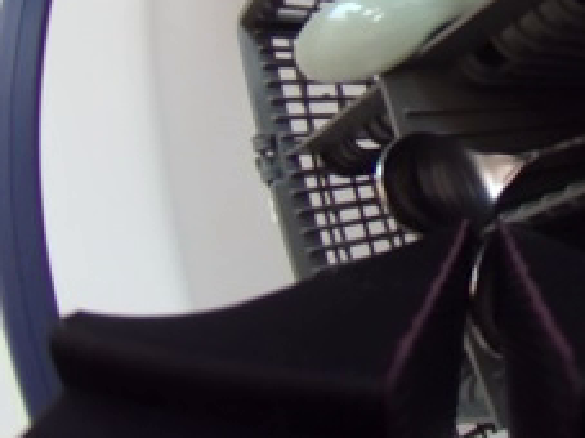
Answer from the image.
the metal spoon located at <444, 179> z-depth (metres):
0.13
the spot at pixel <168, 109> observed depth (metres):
0.68
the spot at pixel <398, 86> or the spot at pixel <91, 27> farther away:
spot at pixel <91, 27>
